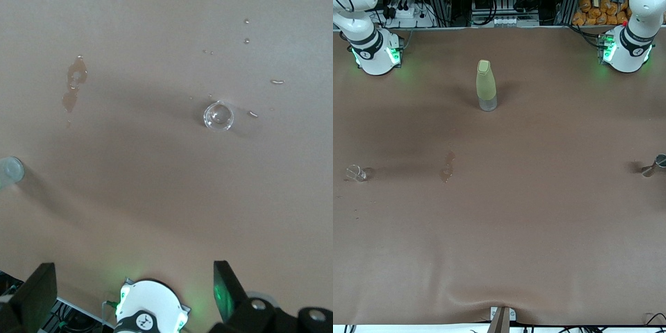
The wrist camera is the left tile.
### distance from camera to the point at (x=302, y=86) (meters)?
0.478 meters.

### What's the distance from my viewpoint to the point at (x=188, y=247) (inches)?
25.3 inches.

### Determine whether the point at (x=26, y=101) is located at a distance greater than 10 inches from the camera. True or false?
True.

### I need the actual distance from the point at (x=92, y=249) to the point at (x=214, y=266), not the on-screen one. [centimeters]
64.5 centimeters.

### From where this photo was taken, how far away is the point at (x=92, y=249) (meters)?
0.725 meters.

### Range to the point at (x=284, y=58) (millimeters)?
471 millimeters.

